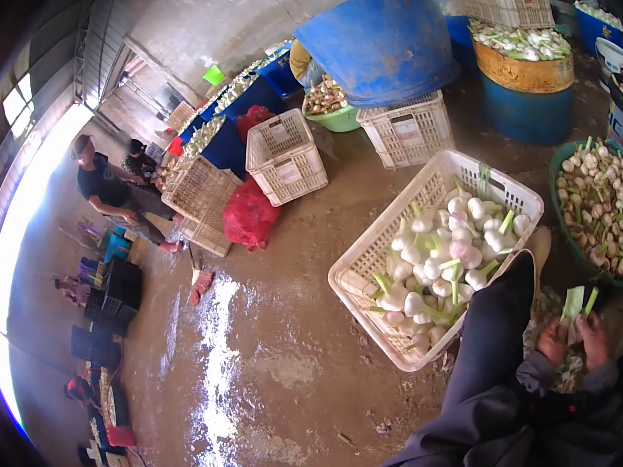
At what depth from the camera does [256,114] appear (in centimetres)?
165.2

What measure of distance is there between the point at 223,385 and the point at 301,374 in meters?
0.501

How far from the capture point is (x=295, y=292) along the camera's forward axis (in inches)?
40.01

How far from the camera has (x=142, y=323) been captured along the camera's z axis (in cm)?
200.4

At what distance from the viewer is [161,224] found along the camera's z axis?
2.318 metres

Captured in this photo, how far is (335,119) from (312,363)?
3.945 ft

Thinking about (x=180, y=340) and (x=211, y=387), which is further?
(x=180, y=340)

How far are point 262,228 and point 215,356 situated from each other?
2.544ft

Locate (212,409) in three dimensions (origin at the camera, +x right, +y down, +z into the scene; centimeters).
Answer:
(-56.8, 95.0, 95.3)

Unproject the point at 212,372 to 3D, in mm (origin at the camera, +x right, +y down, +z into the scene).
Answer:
(-569, 762, 1074)

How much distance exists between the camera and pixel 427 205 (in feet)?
2.144

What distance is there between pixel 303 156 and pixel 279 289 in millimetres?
627

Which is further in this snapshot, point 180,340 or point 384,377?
point 180,340

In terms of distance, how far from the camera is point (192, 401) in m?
1.067

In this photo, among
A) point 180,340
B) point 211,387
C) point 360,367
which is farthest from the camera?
point 180,340

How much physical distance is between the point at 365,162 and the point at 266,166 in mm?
502

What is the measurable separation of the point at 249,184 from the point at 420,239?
101.9 centimetres

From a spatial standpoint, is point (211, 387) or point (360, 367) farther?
point (211, 387)

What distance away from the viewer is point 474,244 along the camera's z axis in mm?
517

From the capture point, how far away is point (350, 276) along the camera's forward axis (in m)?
0.676

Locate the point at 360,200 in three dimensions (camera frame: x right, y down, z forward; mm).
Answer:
(224, -153, 1066)

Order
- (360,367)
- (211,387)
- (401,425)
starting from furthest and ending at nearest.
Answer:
(211,387), (360,367), (401,425)

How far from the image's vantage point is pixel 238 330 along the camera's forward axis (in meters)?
1.114
